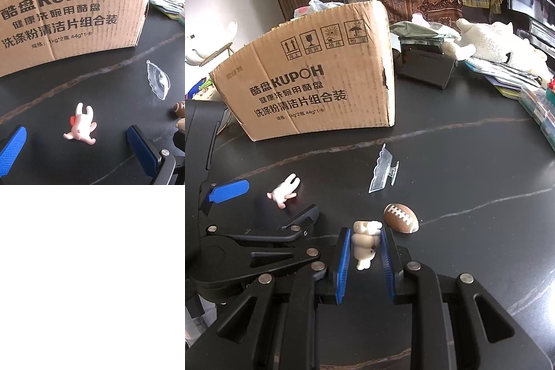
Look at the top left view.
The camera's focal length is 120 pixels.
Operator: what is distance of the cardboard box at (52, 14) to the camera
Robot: 9.7 cm
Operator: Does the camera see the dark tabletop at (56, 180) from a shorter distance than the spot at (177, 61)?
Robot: Yep
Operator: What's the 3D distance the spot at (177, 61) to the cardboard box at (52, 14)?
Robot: 20.6 cm
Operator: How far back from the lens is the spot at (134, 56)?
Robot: 16.9 cm
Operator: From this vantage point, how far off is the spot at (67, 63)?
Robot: 16.0 cm
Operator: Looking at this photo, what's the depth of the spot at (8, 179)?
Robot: 8.4 cm
